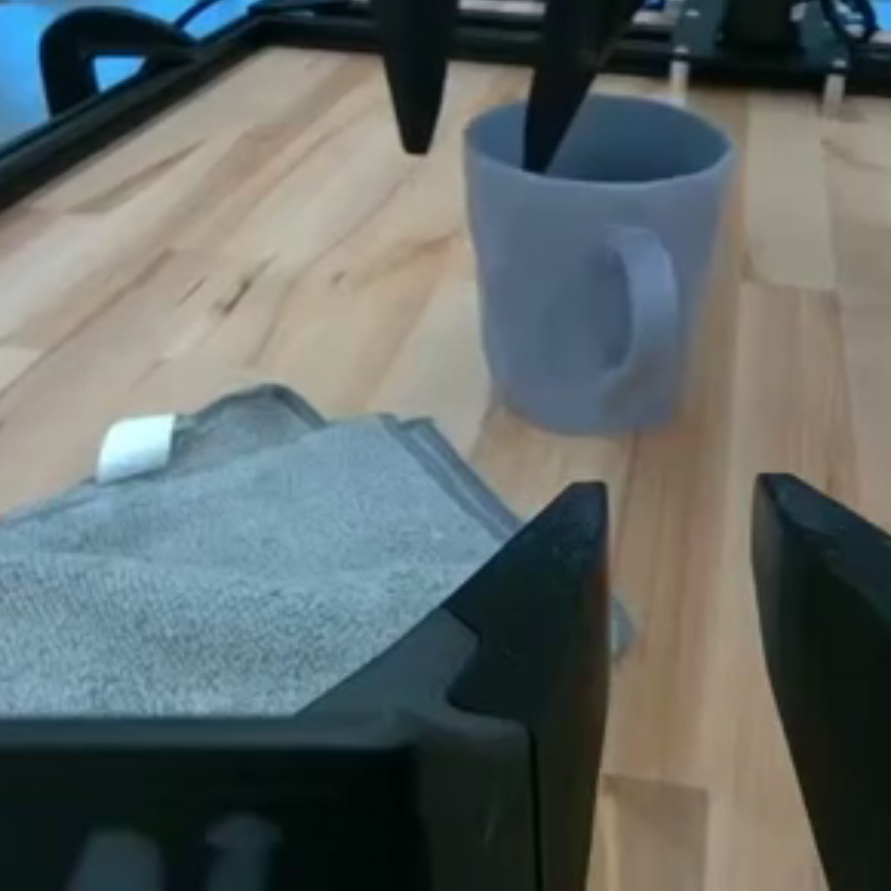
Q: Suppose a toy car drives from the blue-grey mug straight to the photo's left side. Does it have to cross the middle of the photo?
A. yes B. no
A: A.
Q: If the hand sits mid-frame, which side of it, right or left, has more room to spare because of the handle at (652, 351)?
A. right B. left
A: B.
